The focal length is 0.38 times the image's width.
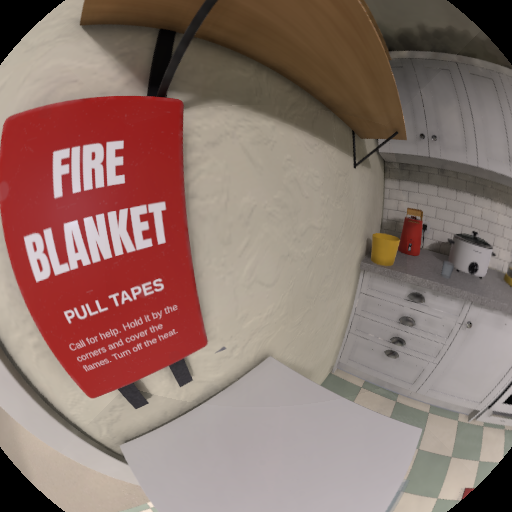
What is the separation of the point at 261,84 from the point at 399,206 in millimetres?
1335

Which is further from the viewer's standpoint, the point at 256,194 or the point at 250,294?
the point at 250,294

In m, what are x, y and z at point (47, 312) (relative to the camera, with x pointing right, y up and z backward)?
(-0.174, -0.047, -0.087)

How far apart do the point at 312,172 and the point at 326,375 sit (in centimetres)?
132.4

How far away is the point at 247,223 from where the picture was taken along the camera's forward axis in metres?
0.285

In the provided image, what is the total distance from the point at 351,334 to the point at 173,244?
118.3cm

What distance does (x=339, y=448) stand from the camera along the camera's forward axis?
0.178 meters

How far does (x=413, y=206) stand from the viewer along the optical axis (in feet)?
3.300

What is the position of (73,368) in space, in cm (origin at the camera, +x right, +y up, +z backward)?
(-17.8, -11.0, -10.3)

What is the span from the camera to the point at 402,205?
3.498ft

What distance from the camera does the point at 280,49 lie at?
0.170 m

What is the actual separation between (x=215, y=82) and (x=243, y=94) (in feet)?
0.167

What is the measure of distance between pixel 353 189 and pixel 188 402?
0.779m

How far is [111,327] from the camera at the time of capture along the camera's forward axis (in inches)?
5.31

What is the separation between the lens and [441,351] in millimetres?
592

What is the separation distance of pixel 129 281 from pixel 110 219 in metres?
0.057

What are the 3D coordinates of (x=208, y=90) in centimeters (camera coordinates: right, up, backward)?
(-6.1, 21.4, -17.9)

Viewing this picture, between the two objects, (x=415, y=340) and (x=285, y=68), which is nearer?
(x=285, y=68)

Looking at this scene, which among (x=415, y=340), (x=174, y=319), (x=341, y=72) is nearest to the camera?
(x=174, y=319)

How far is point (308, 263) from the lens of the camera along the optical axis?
45.4cm

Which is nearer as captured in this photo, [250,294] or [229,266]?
[229,266]

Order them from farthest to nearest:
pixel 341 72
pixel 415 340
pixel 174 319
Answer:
pixel 415 340
pixel 341 72
pixel 174 319

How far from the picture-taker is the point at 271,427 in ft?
0.781
